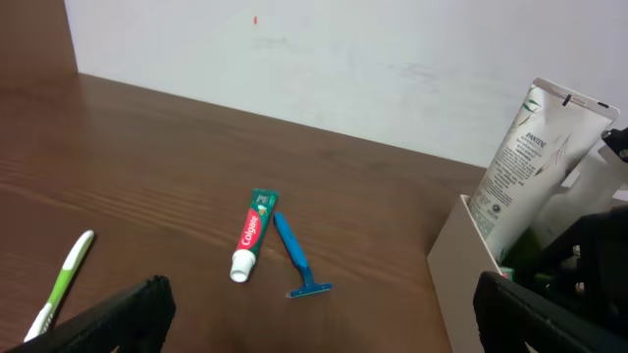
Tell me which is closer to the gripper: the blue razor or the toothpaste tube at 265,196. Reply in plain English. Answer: The closer one is the blue razor.
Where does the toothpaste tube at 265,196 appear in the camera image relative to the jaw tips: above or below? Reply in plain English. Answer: The toothpaste tube at 265,196 appears above the jaw tips in the camera image.
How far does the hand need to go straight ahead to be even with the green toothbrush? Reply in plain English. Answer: Around 145 mm to go.
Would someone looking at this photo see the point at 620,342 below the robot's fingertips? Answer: Yes.
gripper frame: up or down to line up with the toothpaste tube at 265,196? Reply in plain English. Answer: Shift down.
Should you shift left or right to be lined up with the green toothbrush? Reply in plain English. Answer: It's left for the green toothbrush.
